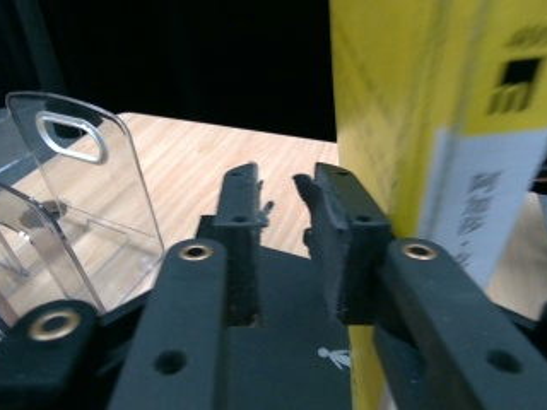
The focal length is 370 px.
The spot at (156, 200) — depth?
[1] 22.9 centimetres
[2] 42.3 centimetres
[2]
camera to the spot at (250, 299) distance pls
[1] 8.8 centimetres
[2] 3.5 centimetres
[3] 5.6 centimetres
[1]
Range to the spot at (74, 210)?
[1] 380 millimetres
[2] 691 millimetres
[1]
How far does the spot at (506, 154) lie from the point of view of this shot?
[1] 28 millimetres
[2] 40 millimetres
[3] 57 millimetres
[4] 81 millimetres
[4]
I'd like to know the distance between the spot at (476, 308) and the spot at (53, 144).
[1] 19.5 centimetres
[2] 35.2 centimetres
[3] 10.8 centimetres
[2]
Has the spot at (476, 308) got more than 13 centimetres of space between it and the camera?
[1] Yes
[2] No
[2]
